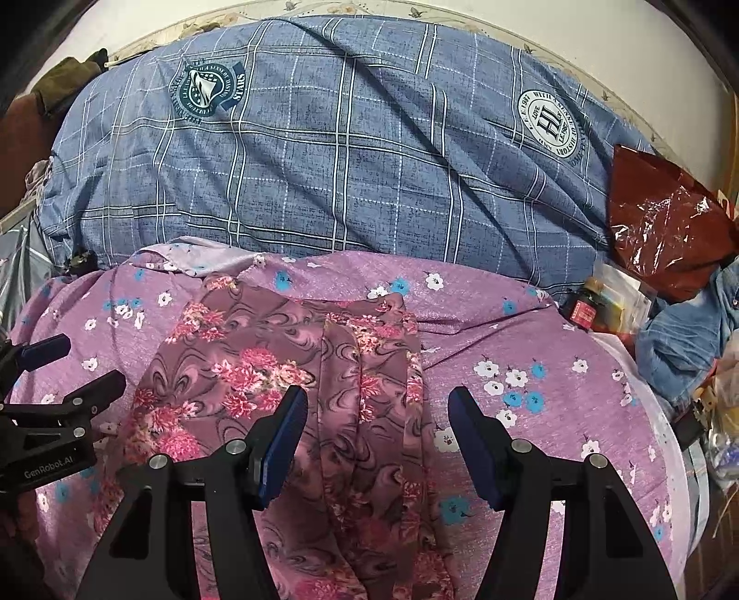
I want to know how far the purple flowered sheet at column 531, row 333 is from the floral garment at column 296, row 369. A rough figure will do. 11 inches
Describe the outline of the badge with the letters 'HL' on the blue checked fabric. The badge is round.
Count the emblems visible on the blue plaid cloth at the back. There are two emblems on the blue plaid cloth.
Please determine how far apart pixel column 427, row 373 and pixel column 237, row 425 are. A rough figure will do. 7 inches
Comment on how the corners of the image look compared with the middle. The extreme corners are darkened, while the middle is brighter and clearly visible.
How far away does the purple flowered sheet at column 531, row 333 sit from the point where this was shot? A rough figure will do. 13 inches
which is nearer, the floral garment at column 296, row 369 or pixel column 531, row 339 the floral garment at column 296, row 369
